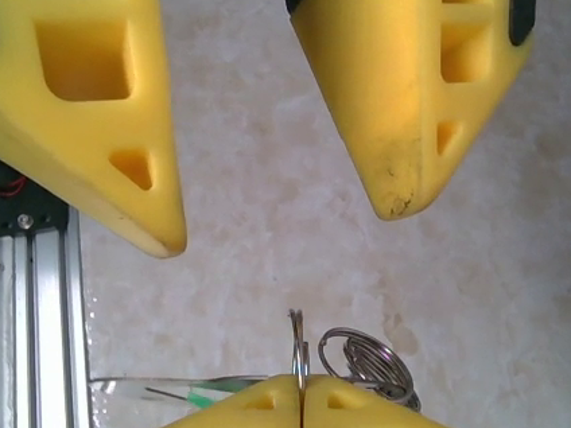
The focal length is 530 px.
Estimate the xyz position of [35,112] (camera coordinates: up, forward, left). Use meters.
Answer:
(0.013, 0.067, 0.031)

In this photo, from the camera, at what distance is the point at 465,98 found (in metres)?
0.092

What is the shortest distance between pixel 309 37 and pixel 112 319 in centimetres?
41.9

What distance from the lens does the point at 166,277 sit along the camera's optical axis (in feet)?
1.644

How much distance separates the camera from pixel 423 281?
1.666 ft

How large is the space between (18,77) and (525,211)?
55.4 cm

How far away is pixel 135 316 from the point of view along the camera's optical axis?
48.6 cm

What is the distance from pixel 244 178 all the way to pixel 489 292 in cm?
26.7

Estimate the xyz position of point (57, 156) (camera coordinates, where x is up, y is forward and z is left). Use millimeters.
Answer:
(7, 69, 29)

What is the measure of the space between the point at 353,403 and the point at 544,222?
0.525 meters

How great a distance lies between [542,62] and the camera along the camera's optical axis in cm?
62.0

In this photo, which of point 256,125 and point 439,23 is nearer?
point 439,23

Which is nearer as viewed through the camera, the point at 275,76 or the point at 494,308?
the point at 494,308

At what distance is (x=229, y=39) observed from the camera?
24.22 inches

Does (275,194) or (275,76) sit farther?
(275,76)

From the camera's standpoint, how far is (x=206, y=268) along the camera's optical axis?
506 millimetres

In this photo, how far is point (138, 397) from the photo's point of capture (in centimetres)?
45.9
